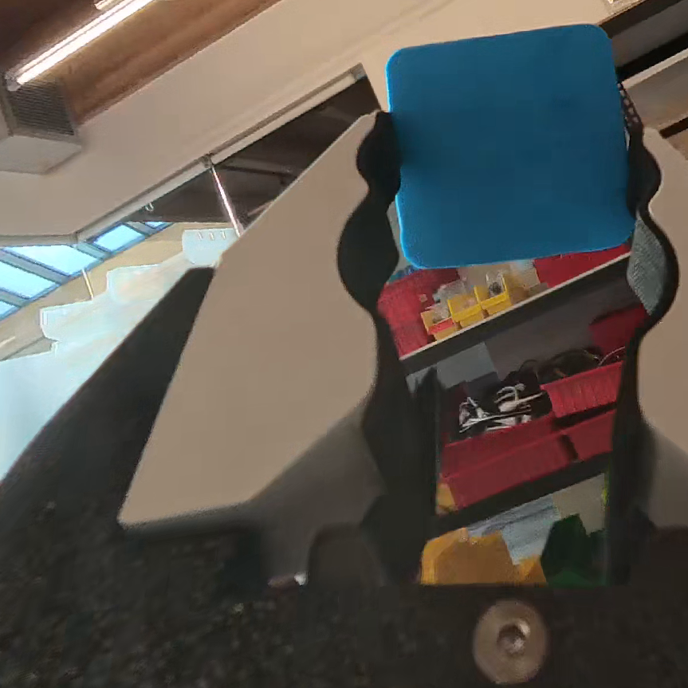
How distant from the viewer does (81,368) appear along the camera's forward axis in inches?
131.25

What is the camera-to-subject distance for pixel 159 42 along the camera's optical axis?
3.210 m

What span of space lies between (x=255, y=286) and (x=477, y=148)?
61 millimetres

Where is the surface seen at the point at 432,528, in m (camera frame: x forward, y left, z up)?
(2.141, -0.299, -0.533)

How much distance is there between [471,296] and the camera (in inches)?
80.73

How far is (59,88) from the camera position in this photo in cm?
349.3

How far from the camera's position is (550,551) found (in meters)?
2.190

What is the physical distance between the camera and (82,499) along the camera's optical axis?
3.00 inches

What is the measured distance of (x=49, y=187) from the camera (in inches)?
144.92

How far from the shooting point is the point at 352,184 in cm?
10.9

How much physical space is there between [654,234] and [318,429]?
5.7 cm

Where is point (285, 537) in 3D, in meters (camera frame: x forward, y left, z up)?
(0.074, 0.004, -0.018)

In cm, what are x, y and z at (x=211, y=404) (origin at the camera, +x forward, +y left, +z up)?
(8.2, 1.4, -0.5)

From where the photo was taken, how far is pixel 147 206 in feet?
11.577
